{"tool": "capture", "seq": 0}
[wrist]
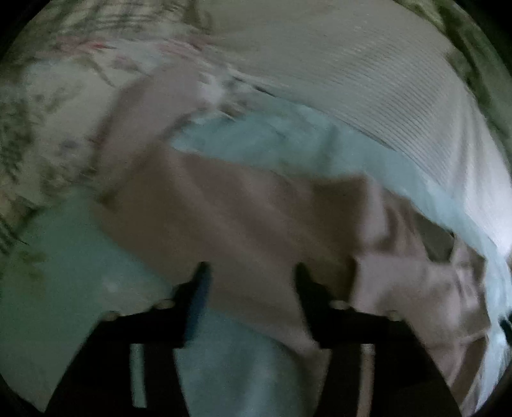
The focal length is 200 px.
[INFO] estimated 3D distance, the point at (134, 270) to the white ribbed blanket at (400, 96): 53.2 cm.
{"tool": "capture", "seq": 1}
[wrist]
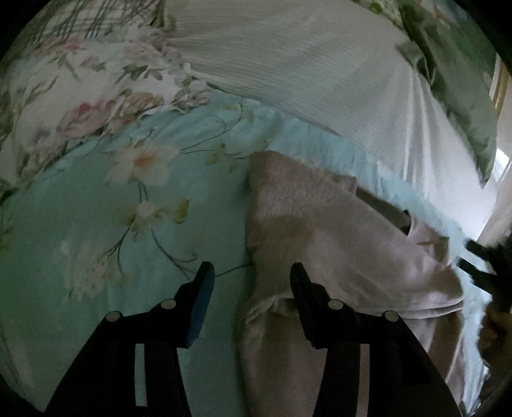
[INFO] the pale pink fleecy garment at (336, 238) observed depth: 23.8 cm.
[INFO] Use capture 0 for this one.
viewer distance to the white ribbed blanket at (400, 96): 27.6 cm.
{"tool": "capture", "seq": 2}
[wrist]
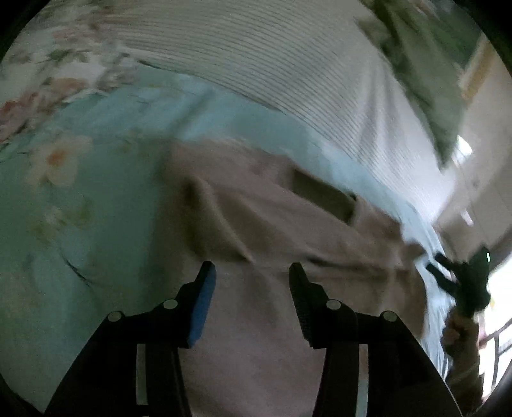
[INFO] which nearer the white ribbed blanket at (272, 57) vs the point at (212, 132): The point at (212, 132).
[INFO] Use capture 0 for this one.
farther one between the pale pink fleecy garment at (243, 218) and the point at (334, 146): The point at (334, 146).
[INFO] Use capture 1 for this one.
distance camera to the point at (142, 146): 24.8 cm.
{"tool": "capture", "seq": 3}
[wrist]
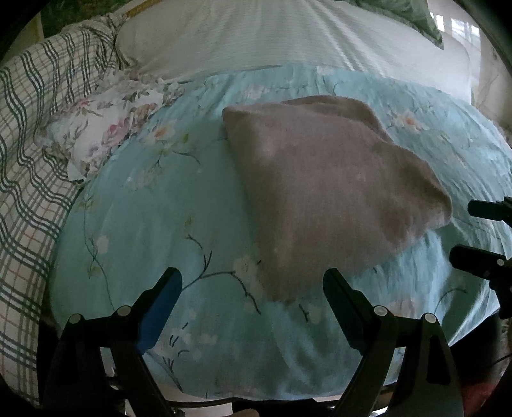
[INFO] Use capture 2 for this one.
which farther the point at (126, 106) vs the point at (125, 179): The point at (126, 106).
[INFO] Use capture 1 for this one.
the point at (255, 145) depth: 31.9 cm.
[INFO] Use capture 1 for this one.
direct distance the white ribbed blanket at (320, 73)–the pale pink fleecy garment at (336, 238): 38.2 cm.
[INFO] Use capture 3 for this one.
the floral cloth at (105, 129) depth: 37.9 cm.
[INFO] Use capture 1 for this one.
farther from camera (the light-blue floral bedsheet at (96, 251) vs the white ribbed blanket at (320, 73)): The white ribbed blanket.
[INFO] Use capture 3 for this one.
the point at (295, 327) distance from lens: 14.5 cm.
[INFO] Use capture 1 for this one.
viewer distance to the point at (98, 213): 17.7 cm.
